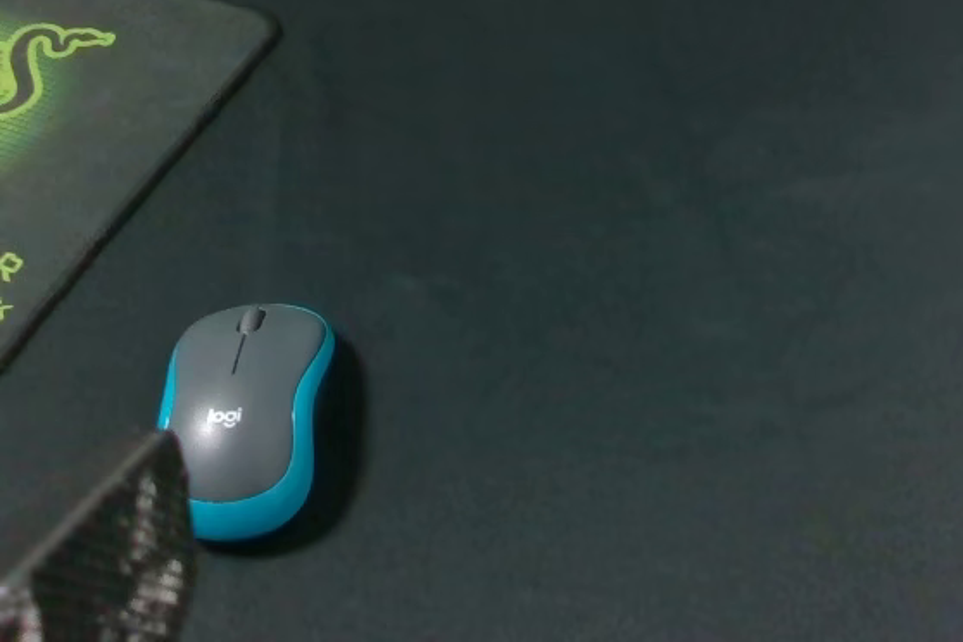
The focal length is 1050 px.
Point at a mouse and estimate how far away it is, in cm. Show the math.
Position in the image: (251, 365)
Edge pixels: (221, 541), (258, 304)
Size in pixels = √((258 − 221)² + (541 − 304)²) = 240 px
True size ≈ 8.8 cm
Distance from the camera = focal length × true size / size in pixels = 1050 × 8.8 / 240 = 38.5 cm
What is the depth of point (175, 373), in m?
0.376
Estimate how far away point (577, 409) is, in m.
0.408
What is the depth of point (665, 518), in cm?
38.0
